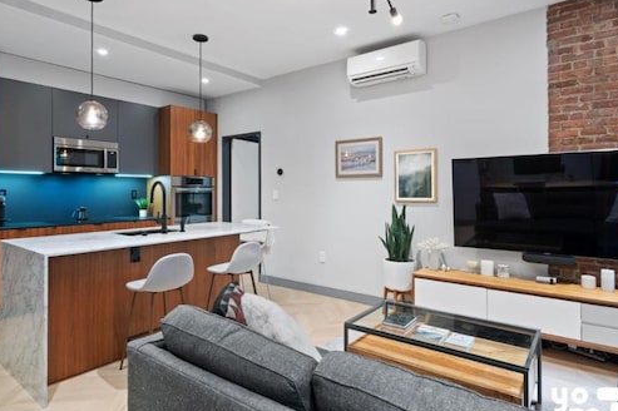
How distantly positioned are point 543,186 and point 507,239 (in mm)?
529

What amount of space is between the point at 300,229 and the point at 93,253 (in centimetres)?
262

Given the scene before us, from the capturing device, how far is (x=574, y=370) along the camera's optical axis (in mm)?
2773

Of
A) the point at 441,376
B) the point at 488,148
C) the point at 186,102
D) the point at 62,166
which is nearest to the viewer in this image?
the point at 441,376

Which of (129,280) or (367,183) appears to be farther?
(367,183)

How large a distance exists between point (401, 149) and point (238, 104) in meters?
2.67

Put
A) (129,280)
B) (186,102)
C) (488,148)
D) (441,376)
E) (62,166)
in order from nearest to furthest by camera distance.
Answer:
(441,376)
(129,280)
(488,148)
(62,166)
(186,102)

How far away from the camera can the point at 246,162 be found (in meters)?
6.32

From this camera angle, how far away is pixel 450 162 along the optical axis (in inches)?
145

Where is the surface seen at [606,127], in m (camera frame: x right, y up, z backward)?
(2.29, 0.61, -3.00)

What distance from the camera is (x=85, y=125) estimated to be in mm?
3035

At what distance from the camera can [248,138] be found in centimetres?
556

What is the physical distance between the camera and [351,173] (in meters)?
4.32

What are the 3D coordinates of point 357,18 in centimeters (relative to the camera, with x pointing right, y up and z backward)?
(43, 167, -335)

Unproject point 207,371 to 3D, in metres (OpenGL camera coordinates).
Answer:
(-0.33, -0.53, -1.21)

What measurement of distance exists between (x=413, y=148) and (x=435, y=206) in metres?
0.63

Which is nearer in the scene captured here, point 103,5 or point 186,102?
point 103,5

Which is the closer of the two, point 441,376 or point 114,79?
point 441,376

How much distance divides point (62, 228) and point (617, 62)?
528cm

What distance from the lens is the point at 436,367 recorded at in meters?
1.91

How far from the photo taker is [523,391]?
171cm

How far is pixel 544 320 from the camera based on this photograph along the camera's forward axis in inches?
112

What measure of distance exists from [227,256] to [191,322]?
2459 mm
